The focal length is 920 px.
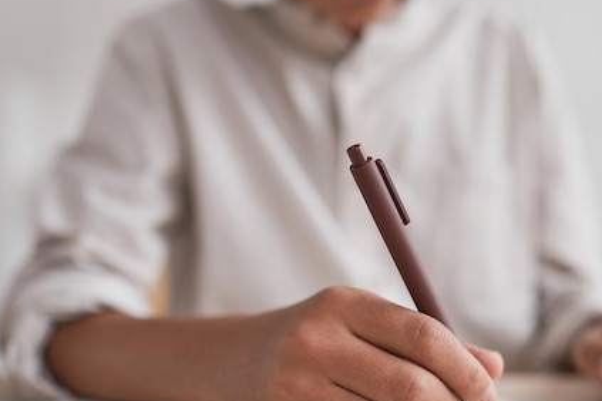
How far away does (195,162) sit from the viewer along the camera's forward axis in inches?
34.5

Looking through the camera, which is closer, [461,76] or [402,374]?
[402,374]

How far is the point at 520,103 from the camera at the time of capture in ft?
3.11

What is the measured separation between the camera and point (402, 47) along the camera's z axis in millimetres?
918

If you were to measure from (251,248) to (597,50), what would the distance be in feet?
10.9

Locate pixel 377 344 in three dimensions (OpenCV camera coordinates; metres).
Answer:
(0.04, 0.07, 0.45)

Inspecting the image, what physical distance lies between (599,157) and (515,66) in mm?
3058

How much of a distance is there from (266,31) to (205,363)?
47cm

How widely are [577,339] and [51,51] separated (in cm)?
338

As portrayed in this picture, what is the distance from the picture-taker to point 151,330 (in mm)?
596

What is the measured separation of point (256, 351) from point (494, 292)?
0.46m

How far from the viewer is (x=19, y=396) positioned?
0.68 meters

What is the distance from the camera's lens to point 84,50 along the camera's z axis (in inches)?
150

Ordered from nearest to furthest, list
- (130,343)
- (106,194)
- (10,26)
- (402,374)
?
1. (402,374)
2. (130,343)
3. (106,194)
4. (10,26)

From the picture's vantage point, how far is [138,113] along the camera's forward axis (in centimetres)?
87

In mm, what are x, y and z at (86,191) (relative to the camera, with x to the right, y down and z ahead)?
(-185, -8, 807)

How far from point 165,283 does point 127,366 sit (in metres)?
2.42

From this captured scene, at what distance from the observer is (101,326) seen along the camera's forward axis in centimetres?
64

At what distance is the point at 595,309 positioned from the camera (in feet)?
2.51

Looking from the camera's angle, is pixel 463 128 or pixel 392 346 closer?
pixel 392 346

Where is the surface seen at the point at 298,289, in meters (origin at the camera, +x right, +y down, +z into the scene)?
(0.00, 0.08, 0.87)

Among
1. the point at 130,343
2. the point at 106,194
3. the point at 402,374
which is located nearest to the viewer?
the point at 402,374
